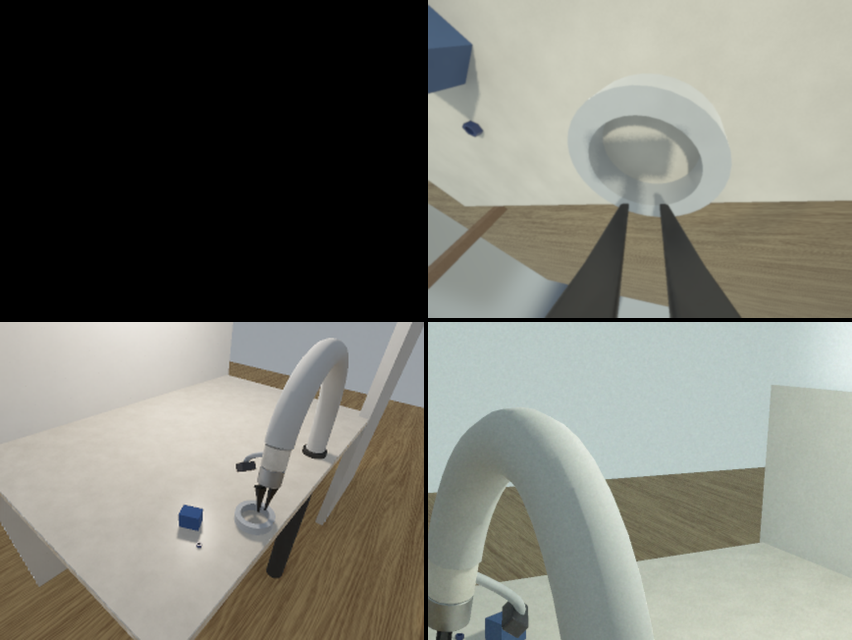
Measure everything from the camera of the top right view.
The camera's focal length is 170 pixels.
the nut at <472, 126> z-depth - 6.0 in
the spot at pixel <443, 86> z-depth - 4.7 in
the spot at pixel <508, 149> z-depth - 6.7 in
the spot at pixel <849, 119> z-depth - 3.4 in
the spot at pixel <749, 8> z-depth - 2.8 in
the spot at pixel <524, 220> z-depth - 92.6 in
